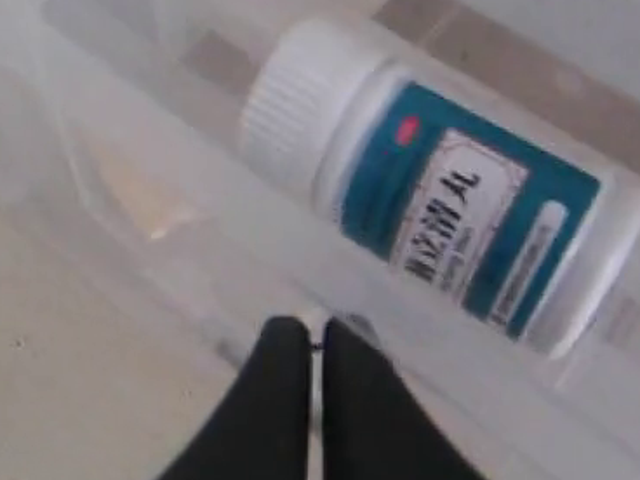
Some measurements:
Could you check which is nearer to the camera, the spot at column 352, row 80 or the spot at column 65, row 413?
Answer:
The spot at column 352, row 80
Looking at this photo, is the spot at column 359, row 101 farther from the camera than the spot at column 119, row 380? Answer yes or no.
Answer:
No
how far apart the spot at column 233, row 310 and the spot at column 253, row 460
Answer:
26.9cm
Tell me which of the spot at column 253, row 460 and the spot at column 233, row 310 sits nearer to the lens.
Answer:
The spot at column 253, row 460
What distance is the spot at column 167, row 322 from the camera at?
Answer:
35.1cm
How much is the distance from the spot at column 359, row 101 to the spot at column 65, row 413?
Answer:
19.2cm
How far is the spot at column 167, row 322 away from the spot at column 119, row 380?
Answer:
2.9cm
